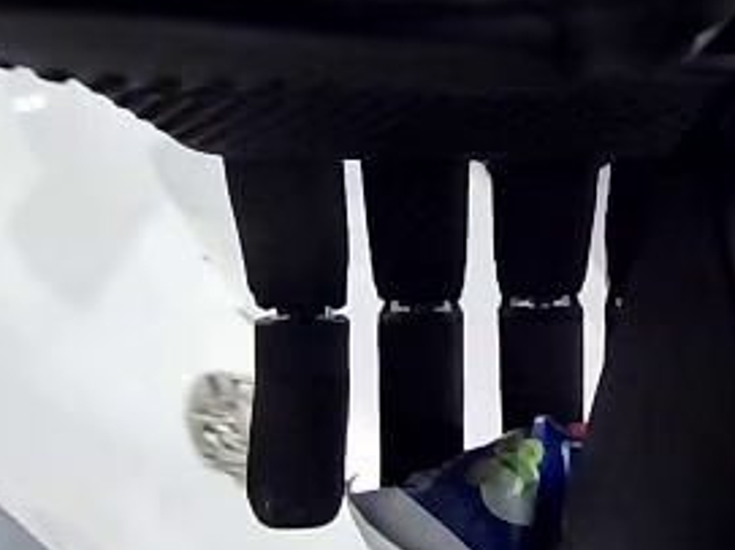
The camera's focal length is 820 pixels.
Between the surface at <275, 288> and the surface at <210, 120>, the more distant from the lens is the surface at <275, 288>.
From the lens, the surface at <313, 228> is about 133 mm away.
The estimated distance from the surface at <245, 196> to the surface at <313, 228> is 11 mm.
